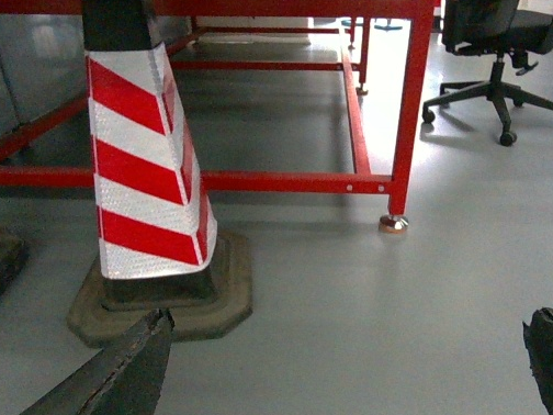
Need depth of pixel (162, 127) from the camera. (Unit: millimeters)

769 mm.

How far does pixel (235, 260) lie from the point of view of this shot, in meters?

1.029 m.

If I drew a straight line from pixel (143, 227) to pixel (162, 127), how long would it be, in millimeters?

192 mm.

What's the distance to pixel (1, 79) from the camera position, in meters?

1.593 m.

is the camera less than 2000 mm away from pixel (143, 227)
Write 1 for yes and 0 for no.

1

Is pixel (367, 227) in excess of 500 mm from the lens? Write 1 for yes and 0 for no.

1

